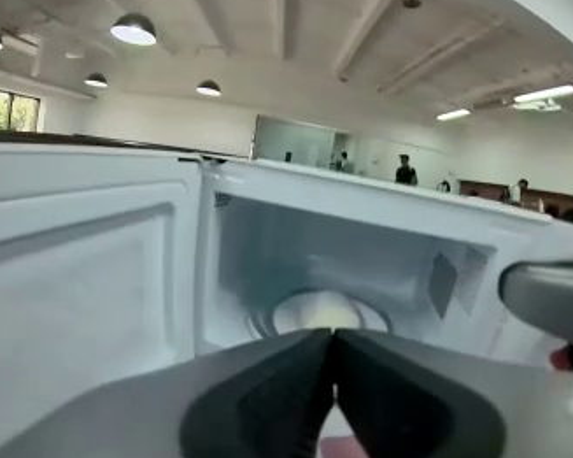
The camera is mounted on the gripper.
the spot at pixel 551,86 depth from viewpoint = 2758 mm.
depth offset the spot at pixel 272,146 relative to the spot at pixel 148,190 = 5411 mm.
the spot at pixel 365,372 distance from lens = 87 mm.
nearer the camera, the spot at pixel 379,374 or the spot at pixel 160,262 = The spot at pixel 379,374.
range to the spot at pixel 433,121 = 5312 mm.
the spot at pixel 148,190 to the spot at pixel 551,86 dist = 5715 mm.
